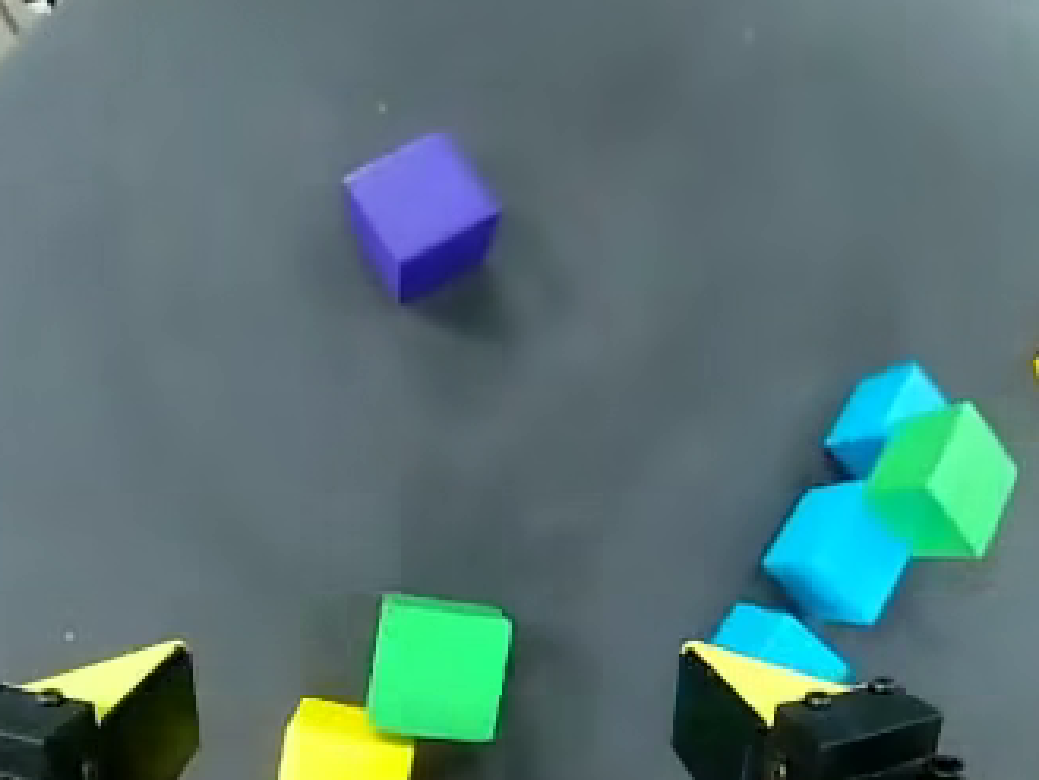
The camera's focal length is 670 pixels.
[request] open gripper how much for the loose green cube at (x=443, y=661) in inches?
[reply] Approx. 1.2 in
[request] I'd like the distance from the camera to the loose green cube at (x=443, y=661). (in inches)
[reply] Approx. 5.5 in
[request] What's the spatial distance between the loose green cube at (x=443, y=661) and the yellow cube at (x=348, y=778) in inches?
[reply] Approx. 1.4 in
